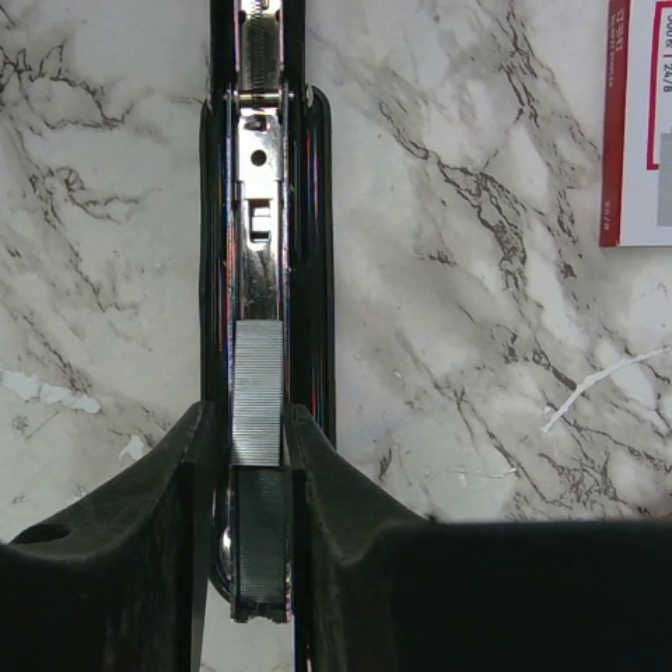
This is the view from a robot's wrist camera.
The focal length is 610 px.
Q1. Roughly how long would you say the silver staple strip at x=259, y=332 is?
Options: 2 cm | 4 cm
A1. 4 cm

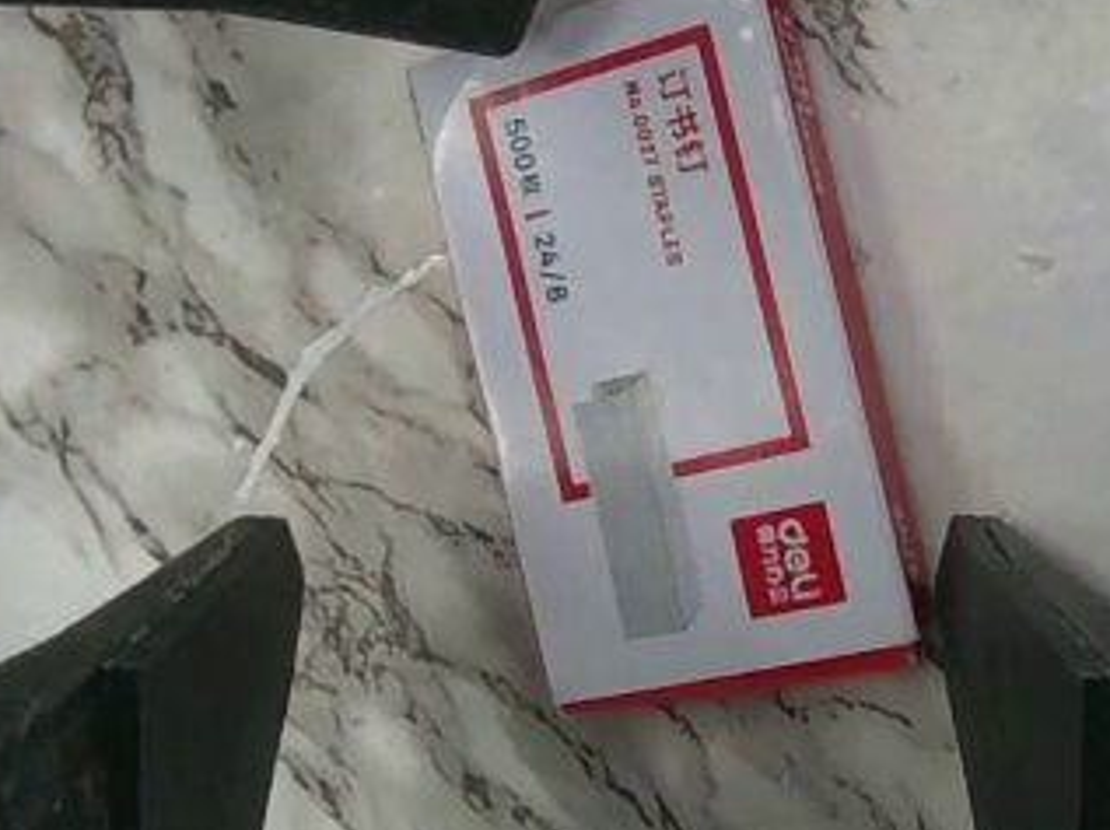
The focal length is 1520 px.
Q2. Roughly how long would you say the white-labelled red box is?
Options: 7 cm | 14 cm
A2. 7 cm

